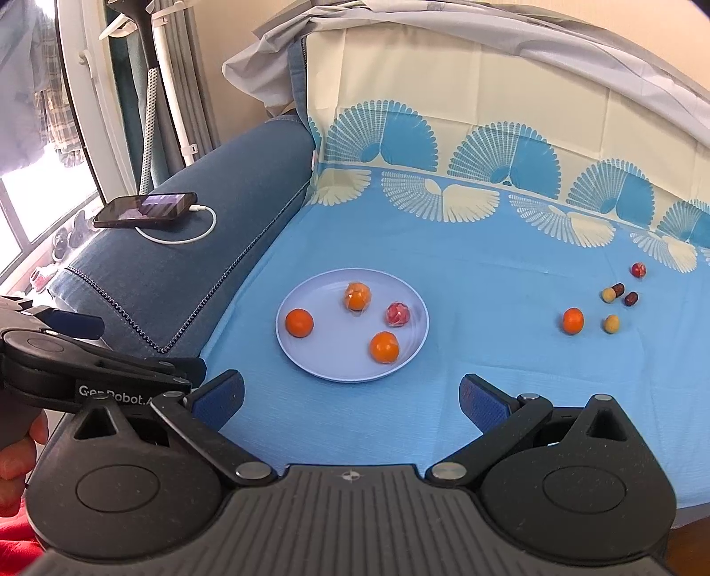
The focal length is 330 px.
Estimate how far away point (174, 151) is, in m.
0.88
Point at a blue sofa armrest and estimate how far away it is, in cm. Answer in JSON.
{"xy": [187, 266], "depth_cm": 40.6}
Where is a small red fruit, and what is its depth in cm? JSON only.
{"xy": [638, 269], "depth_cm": 48.0}
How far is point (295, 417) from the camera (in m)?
0.36
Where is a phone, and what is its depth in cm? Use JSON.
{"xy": [147, 209], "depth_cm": 39.7}
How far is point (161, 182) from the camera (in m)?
0.86
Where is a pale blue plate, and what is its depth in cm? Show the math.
Location: (311, 359)
Edges: (275, 322), (428, 328)
Span in the image = √((428 − 275)² + (328 − 322)²) = 153 px
Actual span ≈ 20.3 cm
Depth = focal length × actual span / span in the image = 330 × 20.3 / 153 = 43.8 cm
